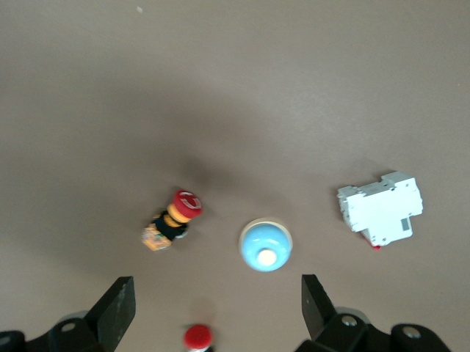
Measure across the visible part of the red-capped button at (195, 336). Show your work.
Actual size ≈ 3.8 cm
Opposite edges: (183, 336), (211, 336)
Size in the image = 211 - 183 = 28 px
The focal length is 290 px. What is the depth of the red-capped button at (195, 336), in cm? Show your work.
Distance = focal length · actual size / size in the image = 290 · 3.8 / 28 = 39.4 cm
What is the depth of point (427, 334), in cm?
9.4
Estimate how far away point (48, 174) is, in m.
0.358
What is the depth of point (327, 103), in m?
0.318
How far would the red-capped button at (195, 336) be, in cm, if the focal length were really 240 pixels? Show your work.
Distance = focal length · actual size / size in the image = 240 · 3.8 / 28 = 32.6 cm
